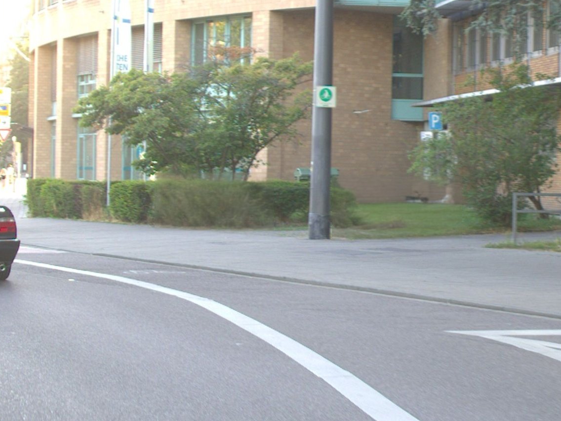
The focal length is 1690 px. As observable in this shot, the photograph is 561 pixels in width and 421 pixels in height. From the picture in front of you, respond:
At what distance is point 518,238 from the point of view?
29912 millimetres

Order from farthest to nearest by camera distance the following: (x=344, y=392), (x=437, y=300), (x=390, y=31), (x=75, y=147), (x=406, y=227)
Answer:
(x=75, y=147) > (x=390, y=31) > (x=406, y=227) > (x=437, y=300) > (x=344, y=392)

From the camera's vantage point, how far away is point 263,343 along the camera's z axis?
14.4 metres

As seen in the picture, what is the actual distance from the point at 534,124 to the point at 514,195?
1.67m

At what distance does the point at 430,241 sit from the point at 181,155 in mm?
14740

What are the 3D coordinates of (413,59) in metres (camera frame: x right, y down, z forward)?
(5.36, -6.06, 67.96)

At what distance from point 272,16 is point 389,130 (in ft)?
21.0

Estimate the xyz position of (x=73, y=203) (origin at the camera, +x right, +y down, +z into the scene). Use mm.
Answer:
(-5624, -181, 46270)

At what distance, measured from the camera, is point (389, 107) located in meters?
61.0

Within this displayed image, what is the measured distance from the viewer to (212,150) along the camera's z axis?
142ft

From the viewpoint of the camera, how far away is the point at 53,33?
7690 cm

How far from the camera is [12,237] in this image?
828 inches

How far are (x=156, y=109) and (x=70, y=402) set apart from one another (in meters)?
30.7

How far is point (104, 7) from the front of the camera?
68.3m

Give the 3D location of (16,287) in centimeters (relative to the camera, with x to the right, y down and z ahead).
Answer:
(-323, 93, 2079)

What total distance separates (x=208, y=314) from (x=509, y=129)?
19.6 m

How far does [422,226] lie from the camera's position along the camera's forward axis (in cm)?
3481

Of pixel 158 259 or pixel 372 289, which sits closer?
pixel 372 289

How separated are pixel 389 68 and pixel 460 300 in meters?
42.3

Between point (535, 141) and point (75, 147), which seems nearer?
point (535, 141)

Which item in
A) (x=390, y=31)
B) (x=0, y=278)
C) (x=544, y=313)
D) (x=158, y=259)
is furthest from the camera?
(x=390, y=31)

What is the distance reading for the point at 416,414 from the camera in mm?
10314

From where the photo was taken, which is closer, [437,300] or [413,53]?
[437,300]
